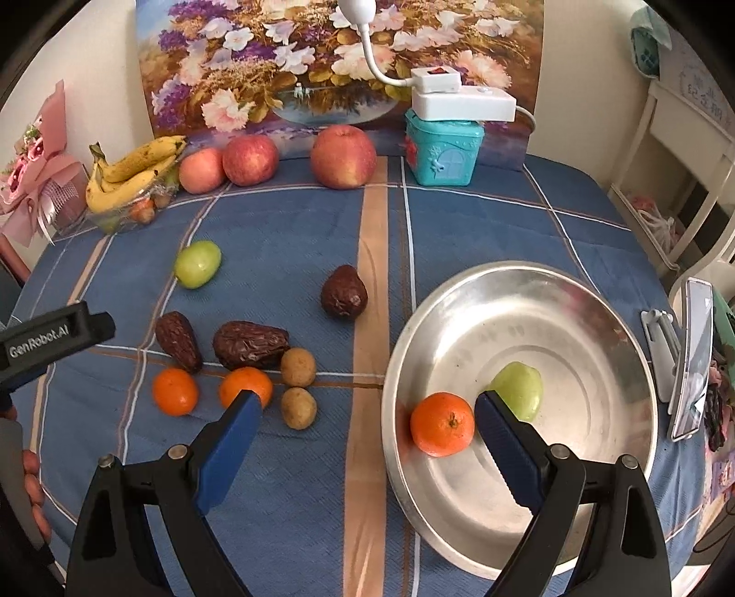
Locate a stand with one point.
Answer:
[661, 354]

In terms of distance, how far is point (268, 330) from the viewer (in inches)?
7.42

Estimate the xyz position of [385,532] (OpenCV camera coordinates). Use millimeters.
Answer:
(12, 134, 136)

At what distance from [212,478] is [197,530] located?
0.082ft

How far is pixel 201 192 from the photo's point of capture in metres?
0.32

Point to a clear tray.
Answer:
[121, 216]

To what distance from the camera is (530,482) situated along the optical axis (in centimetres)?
6.0

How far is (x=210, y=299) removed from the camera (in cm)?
22.7

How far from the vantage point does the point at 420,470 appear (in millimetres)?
148

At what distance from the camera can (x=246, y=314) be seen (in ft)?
0.72

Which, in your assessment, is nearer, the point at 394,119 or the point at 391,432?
the point at 391,432

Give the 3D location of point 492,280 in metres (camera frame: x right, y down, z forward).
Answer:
(0.096, -0.027, 0.200)

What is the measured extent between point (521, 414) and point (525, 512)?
0.07 metres

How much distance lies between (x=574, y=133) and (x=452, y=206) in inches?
13.60

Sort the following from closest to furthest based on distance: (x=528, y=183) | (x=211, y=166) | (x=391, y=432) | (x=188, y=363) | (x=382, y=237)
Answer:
(x=391, y=432), (x=188, y=363), (x=382, y=237), (x=211, y=166), (x=528, y=183)

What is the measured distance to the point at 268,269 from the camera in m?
0.24

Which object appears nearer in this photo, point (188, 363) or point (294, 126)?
point (188, 363)

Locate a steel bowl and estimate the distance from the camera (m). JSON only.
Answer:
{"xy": [573, 302], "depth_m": 0.196}

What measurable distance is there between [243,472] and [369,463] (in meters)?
0.09

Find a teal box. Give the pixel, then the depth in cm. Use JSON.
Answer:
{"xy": [442, 147], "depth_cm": 25.8}

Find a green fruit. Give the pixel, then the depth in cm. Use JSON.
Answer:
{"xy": [198, 264], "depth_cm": 21.7}

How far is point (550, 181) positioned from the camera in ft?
1.09
